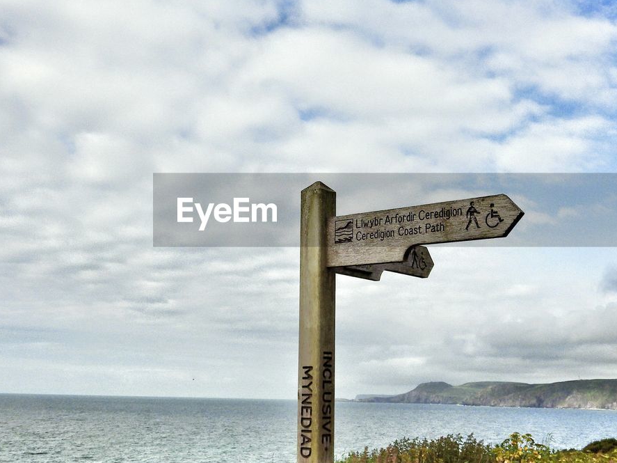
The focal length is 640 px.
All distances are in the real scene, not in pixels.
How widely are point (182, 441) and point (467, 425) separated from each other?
38.1 meters

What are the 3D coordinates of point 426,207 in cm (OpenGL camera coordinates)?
(97, 20, -529)

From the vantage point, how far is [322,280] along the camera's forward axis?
564 centimetres

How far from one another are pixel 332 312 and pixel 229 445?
51880 mm

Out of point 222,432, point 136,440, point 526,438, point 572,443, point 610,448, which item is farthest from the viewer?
point 222,432

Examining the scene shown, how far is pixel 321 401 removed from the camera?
5.46 metres

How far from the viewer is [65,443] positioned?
55060 millimetres

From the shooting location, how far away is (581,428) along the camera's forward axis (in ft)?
256

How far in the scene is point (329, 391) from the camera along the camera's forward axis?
550 centimetres

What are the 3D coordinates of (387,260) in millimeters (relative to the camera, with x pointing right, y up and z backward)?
(667, -247, -5436)

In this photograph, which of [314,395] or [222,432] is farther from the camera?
[222,432]

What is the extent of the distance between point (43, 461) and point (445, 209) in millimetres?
44247

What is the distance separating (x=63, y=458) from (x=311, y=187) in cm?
4466

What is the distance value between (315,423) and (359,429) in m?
67.8

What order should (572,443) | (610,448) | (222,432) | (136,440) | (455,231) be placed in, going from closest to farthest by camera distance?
(455,231) → (610,448) → (572,443) → (136,440) → (222,432)

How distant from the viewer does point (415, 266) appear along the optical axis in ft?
19.6

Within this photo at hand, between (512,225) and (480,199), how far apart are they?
0.33 metres

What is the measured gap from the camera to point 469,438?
35.4 ft

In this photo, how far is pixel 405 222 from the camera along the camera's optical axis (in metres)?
5.37

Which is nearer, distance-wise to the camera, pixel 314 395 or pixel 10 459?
pixel 314 395

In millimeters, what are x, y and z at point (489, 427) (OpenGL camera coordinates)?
(21926, -23817, -79468)

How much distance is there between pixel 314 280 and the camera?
5.64 meters
